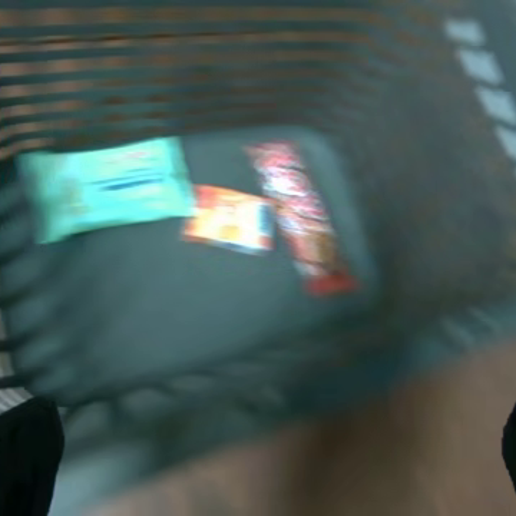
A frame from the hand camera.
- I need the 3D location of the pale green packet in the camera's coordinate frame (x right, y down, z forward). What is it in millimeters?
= (-146, -68, 430)
